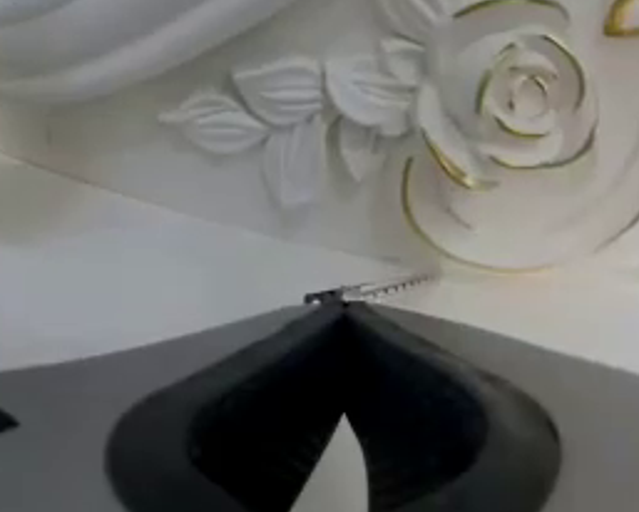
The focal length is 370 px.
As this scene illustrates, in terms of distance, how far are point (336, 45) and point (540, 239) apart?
0.387ft

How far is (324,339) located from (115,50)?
126mm

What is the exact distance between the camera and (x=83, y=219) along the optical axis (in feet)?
0.576

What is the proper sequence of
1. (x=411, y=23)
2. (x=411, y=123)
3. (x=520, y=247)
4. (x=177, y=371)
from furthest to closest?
(x=520, y=247) → (x=411, y=123) → (x=411, y=23) → (x=177, y=371)

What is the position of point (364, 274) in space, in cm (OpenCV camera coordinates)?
(2.0, 0.9, 17.8)

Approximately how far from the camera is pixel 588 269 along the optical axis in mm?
157

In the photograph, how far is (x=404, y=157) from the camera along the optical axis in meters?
0.136

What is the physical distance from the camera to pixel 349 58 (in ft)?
0.389

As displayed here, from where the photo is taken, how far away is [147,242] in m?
0.175

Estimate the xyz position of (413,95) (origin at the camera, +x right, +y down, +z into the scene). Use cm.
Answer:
(3.3, -5.4, 11.8)

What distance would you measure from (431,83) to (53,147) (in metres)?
0.195

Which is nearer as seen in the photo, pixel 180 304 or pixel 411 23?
pixel 411 23

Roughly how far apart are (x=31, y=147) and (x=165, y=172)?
93 millimetres

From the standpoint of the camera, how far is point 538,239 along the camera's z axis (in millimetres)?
150

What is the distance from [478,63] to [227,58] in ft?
0.300

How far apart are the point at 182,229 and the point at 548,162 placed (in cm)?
16.1

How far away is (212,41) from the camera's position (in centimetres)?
11.3

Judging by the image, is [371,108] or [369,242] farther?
[369,242]

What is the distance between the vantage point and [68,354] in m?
0.131

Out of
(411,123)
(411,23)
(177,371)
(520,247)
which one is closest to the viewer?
(177,371)

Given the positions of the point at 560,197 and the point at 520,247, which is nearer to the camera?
the point at 560,197

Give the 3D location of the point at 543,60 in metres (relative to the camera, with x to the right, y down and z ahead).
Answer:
(0.068, -0.054, 0.090)

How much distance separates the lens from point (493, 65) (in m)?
0.094
